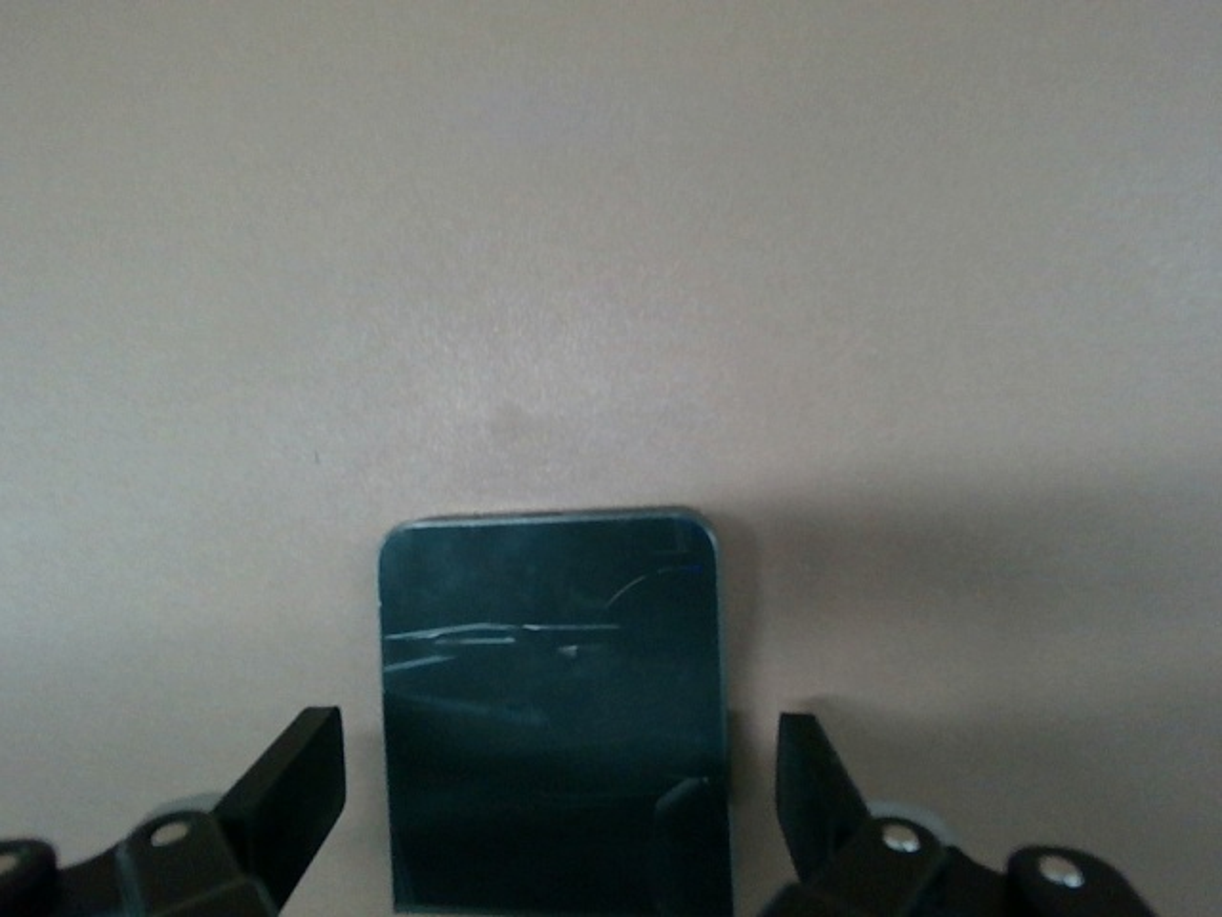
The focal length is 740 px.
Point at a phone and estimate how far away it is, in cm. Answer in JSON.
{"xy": [558, 755], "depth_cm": 15.5}
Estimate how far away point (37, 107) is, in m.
0.191
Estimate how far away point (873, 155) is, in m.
0.159
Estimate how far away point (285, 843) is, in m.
0.123
